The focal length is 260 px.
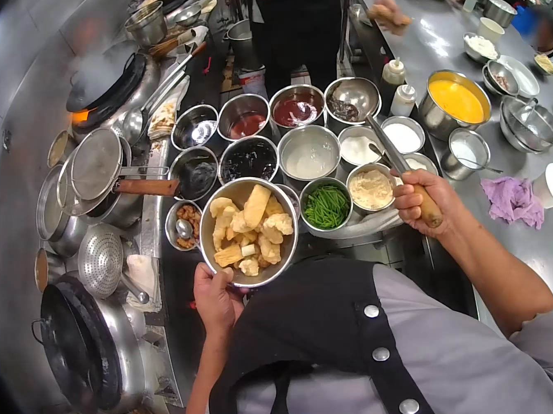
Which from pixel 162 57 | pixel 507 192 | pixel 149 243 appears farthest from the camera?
pixel 162 57

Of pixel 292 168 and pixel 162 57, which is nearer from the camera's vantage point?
pixel 292 168

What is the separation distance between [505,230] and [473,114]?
1.072 ft

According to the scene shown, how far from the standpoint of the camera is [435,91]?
1.726ft

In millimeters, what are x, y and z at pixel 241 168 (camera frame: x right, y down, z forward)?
(-92, -95, 636)

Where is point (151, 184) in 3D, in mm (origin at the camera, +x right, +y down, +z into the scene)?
(-278, -44, 508)

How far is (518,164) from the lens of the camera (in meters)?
0.503

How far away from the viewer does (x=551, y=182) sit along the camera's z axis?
0.379 meters

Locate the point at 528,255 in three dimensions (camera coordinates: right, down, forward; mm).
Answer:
(664, 152, 424)

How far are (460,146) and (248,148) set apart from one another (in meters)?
0.553

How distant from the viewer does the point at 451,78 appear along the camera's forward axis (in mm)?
510

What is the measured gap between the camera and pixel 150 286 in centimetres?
58.2

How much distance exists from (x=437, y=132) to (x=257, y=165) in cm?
48.1

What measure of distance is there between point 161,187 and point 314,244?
0.809 metres

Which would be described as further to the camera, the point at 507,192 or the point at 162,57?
the point at 162,57

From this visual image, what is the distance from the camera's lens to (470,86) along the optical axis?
48.7 cm

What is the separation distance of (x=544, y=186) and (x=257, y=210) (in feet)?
2.573

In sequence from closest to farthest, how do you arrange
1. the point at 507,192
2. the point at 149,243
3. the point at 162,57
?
the point at 507,192 → the point at 149,243 → the point at 162,57

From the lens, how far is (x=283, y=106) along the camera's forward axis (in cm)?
67.4

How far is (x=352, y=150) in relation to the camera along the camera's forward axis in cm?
64.4

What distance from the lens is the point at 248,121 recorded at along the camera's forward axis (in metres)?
0.735

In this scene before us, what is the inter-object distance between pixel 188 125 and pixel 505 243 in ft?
3.158
